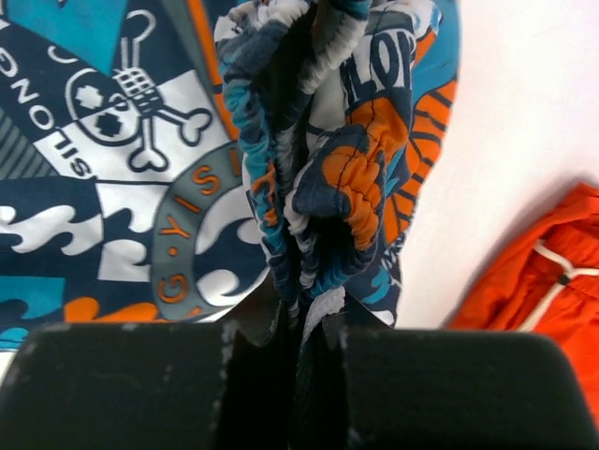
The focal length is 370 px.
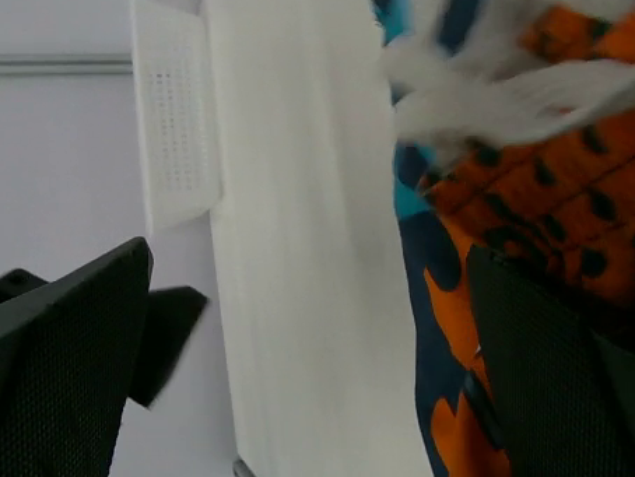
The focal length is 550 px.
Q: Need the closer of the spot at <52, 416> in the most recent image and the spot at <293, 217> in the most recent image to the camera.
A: the spot at <52, 416> in the most recent image
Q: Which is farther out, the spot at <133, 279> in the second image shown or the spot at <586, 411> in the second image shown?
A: the spot at <133, 279> in the second image shown
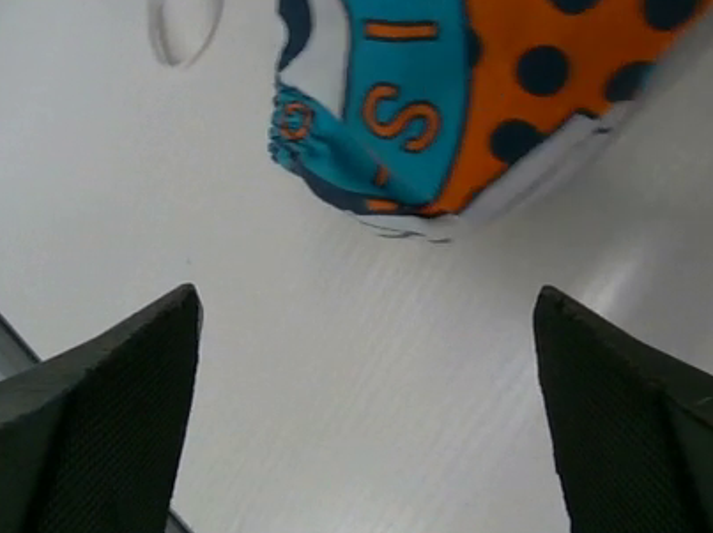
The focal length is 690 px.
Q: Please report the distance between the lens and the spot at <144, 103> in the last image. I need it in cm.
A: approximately 28.8 cm
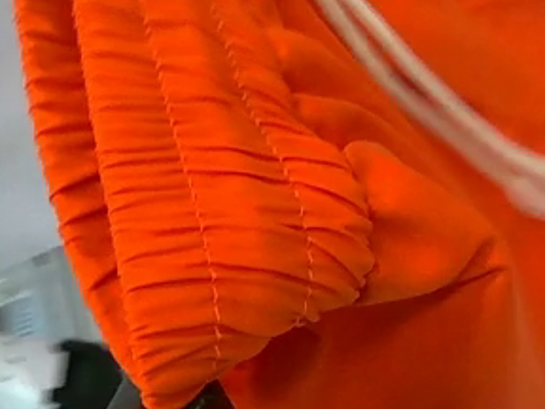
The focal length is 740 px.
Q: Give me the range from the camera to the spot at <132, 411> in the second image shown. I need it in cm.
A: approximately 89.4 cm
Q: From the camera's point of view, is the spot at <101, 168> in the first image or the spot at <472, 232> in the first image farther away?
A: the spot at <472, 232> in the first image
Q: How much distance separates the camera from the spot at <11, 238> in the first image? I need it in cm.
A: approximately 28.8 cm
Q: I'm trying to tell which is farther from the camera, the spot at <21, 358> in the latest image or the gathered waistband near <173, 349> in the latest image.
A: the spot at <21, 358> in the latest image
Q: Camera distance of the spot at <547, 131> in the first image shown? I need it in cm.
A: approximately 31.6 cm
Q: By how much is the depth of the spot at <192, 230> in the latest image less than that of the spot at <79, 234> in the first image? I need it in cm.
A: 16.6 cm
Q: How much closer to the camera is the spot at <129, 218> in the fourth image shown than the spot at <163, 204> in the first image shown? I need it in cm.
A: 15.6 cm
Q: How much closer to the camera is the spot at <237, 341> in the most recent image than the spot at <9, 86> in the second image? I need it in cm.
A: 74.1 cm
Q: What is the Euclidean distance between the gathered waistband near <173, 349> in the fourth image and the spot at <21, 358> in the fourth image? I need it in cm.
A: approximately 50.0 cm
